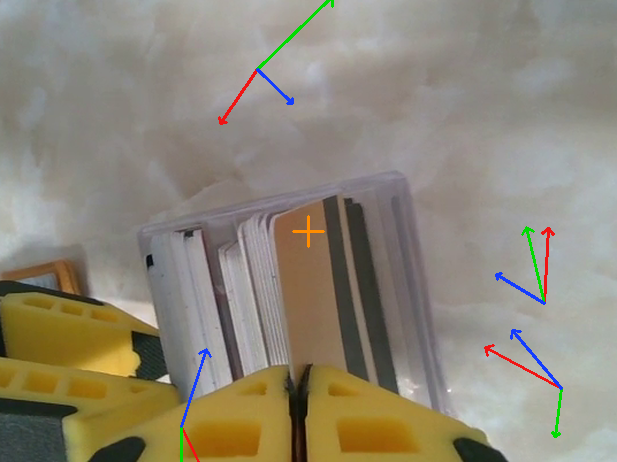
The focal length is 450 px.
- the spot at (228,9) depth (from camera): 18.7 centimetres
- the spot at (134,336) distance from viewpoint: 16.9 centimetres
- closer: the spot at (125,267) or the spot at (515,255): The spot at (515,255)
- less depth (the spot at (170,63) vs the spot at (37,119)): The spot at (170,63)
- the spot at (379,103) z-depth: 17.1 centimetres
